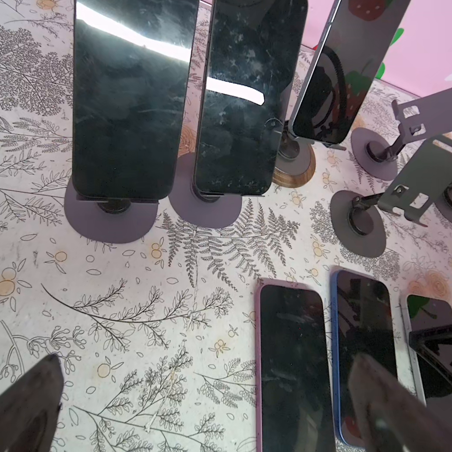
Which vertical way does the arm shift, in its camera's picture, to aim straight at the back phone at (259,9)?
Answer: Up
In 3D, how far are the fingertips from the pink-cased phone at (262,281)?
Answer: 0.210 metres
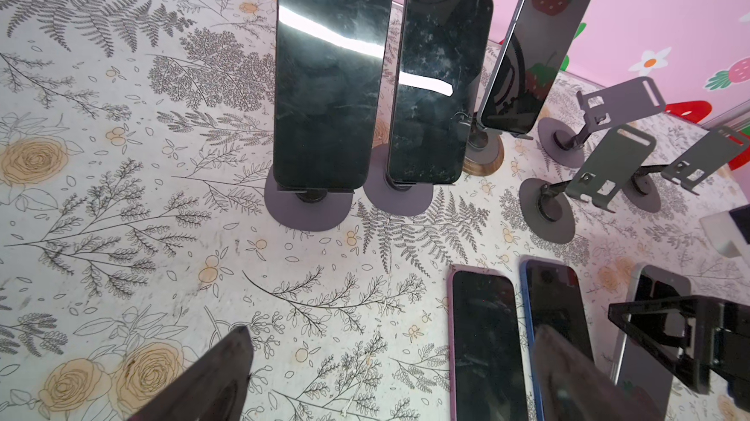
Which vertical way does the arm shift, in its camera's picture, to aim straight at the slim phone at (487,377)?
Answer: Down
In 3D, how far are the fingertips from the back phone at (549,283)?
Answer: 0.282 metres
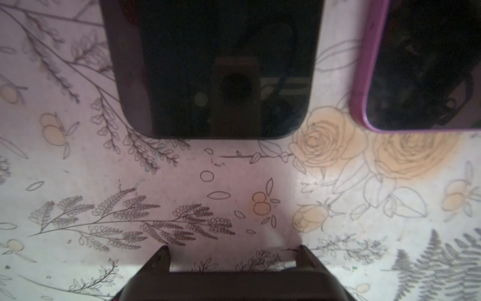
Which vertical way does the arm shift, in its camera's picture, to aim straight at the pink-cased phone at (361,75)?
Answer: Up
